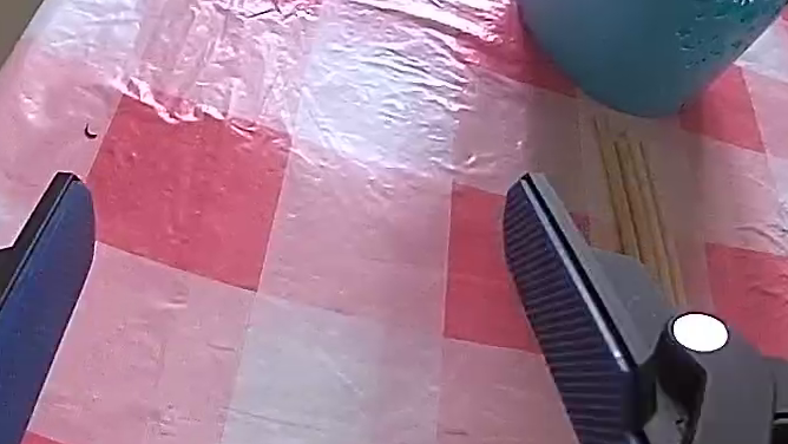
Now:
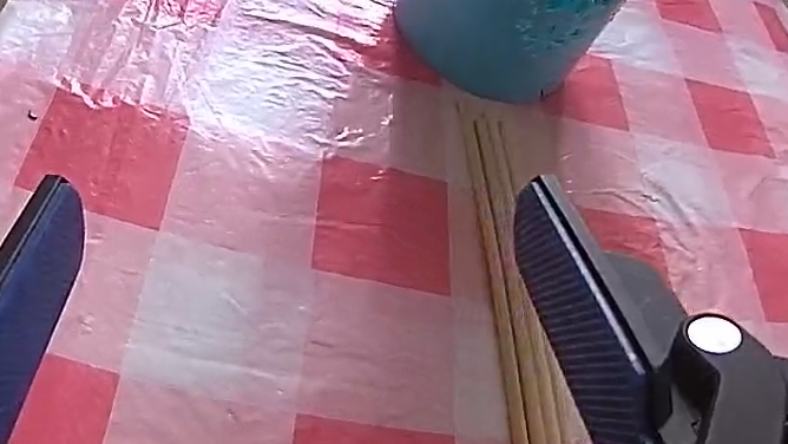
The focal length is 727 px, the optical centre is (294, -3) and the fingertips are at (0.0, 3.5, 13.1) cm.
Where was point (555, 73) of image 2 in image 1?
[698, 86]
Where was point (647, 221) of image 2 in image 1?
[787, 261]
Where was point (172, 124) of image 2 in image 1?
[270, 145]
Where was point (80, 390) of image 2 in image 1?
out of view
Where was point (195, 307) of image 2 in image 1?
[303, 392]
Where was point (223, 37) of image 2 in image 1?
[326, 29]
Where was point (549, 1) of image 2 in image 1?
[718, 7]
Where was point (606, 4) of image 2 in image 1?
[774, 12]
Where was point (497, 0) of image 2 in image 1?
[657, 1]
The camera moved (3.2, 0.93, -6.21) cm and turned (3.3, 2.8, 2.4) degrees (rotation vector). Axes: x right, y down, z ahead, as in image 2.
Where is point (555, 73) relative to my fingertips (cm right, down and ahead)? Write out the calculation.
In image 1: (698, 86)
Lens distortion: too large to triangulate
Depth by eye: about 33.8 cm
Right of the camera: about 12.7 cm
Down from the camera: about 3.7 cm
Offset = (right, down, depth) - fingertips = (12.7, 3.7, 33.8) - (0.0, 3.5, 13.1) = (12.7, 0.2, 20.7) cm
If I closed now, would that point be between the fingertips? no
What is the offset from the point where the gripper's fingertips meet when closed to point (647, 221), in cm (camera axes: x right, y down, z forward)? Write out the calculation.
In image 1: (787, 261)
Lens distortion: too large to triangulate
Depth by eye: about 30.3 cm
Right of the camera: about 16.7 cm
Down from the camera: about 10.6 cm
Offset = (right, down, depth) - fingertips = (16.7, 10.6, 30.3) - (0.0, 3.5, 13.1) = (16.7, 7.1, 17.2) cm
If I closed now, would that point be between the fingertips? no
